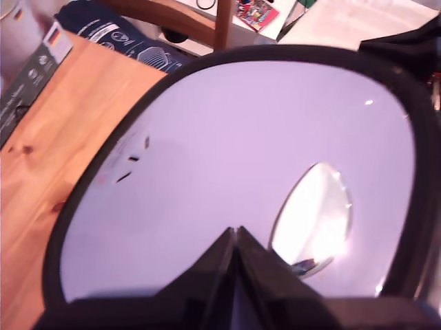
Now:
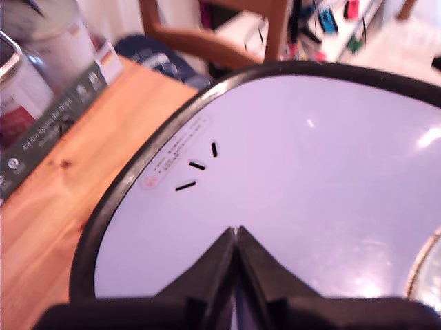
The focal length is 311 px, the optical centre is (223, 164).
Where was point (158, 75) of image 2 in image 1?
[110, 52]
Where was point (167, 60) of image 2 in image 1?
[117, 31]
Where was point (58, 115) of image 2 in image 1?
[11, 101]
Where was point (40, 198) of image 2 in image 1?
[7, 185]
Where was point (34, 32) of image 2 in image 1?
out of view
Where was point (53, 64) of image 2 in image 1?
[2, 51]
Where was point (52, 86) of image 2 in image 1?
[3, 72]
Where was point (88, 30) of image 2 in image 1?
[32, 11]
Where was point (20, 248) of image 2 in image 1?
out of view
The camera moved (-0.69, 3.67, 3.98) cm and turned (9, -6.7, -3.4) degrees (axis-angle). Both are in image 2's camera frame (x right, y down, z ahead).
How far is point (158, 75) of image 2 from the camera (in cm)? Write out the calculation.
Match in image 1: (110, 52)
Lens distortion: small
Corrected for the turn = (110, 52) rotated by (-9, 6.7, 3.4) degrees = (158, 102)
Parallax in y = 102 - 75 = 27 px
Pixels from centre = 102 - 164 = -62 px
Depth = (focal length * move down - pixels from centre * move ahead) / parallax = (311 * 3.67 - (-62) * 3.98) / 27 = (1141.37 - (-246.76)) / 27 = 1388.13 / 27 = 51.4 cm
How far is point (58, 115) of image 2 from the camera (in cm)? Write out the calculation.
Match in image 1: (11, 101)
Lens distortion: small
Corrected for the turn = (11, 101) rotated by (-9, 6.7, 3.4) degrees = (67, 143)
Parallax in y = 143 - 115 = 28 px
Pixels from centre = 143 - 164 = -21 px
Depth = (focal length * move down - pixels from centre * move ahead) / parallax = (311 * 3.67 - (-21) * 3.98) / 28 = (1141.37 - (-83.58)) / 28 = 1224.95 / 28 = 43.7 cm
